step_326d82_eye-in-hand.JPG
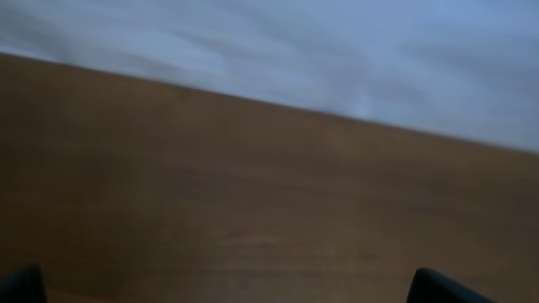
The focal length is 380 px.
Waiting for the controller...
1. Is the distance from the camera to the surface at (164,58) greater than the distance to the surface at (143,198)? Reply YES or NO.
YES
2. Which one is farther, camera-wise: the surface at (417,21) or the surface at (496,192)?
the surface at (496,192)
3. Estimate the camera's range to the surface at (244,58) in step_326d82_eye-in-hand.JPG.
about 62.8 cm
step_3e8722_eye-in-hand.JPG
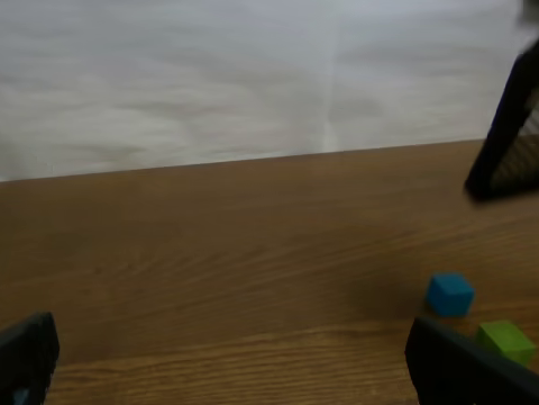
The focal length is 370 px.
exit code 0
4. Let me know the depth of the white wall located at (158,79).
about 54.9 cm
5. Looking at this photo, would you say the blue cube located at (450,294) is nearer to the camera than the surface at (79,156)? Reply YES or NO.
YES
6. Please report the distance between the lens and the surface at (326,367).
about 28.9 cm
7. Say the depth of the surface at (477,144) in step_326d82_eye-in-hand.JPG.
about 73.6 cm
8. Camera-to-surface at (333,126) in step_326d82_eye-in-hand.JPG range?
about 68.6 cm
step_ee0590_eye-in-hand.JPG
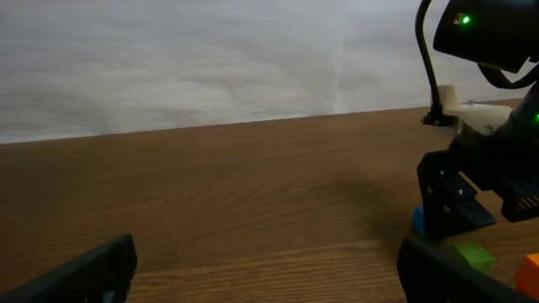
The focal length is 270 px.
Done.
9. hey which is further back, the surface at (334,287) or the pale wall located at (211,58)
the pale wall located at (211,58)
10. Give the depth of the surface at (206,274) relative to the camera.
about 28.9 cm
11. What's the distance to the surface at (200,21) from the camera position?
about 52.7 cm
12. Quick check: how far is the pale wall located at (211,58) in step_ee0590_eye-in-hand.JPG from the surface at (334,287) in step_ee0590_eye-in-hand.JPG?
about 47.6 cm
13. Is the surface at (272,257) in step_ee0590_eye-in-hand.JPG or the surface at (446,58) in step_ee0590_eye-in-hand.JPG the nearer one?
the surface at (272,257) in step_ee0590_eye-in-hand.JPG
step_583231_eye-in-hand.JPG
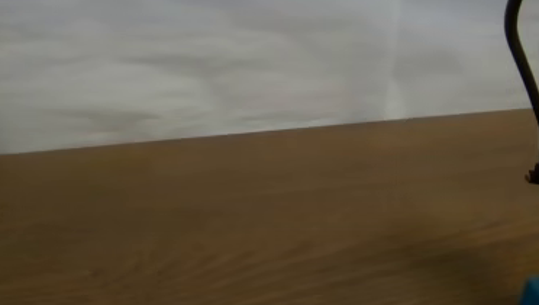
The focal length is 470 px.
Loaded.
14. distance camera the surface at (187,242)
about 42.1 cm
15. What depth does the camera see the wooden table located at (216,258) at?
about 40.0 cm
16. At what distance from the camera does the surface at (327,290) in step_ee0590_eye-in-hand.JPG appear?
about 26.7 cm
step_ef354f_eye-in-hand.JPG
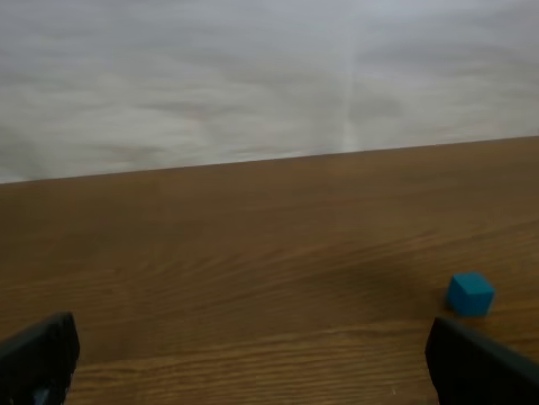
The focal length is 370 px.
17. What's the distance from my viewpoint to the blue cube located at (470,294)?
about 32.3 cm
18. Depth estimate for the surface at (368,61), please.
about 60.1 cm
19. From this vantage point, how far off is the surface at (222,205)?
about 50.8 cm
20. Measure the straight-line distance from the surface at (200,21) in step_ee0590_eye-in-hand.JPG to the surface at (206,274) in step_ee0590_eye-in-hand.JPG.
about 45.5 cm
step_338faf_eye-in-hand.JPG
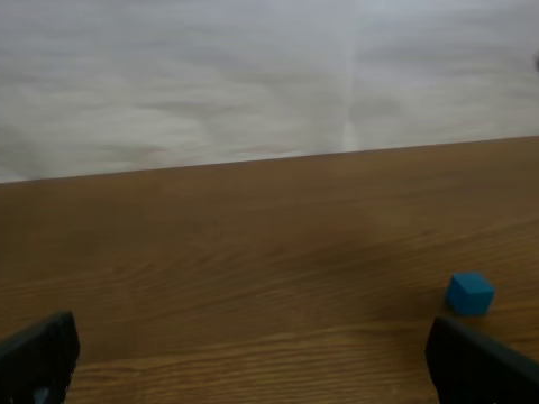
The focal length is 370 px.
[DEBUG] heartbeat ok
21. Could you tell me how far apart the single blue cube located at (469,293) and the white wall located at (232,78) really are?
about 43.9 cm
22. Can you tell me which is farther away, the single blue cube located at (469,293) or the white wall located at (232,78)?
the white wall
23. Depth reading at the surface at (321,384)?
about 27.2 cm
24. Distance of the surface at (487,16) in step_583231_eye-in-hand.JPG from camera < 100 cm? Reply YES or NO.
YES
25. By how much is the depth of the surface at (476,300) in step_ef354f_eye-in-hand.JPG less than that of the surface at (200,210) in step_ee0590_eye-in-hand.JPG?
5.3 cm
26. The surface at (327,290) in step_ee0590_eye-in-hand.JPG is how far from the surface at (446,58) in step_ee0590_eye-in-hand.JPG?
about 62.2 cm
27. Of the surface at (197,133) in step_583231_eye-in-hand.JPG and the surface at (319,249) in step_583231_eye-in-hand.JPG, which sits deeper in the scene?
the surface at (197,133) in step_583231_eye-in-hand.JPG
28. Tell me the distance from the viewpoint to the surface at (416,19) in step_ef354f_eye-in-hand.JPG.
about 58.1 cm
